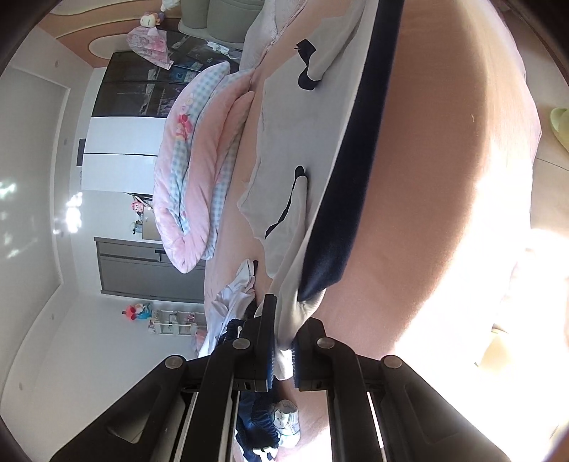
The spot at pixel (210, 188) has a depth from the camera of 85.0 cm.
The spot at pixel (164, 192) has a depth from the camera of 83.4 cm.
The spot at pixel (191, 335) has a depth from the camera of 240.5 cm.
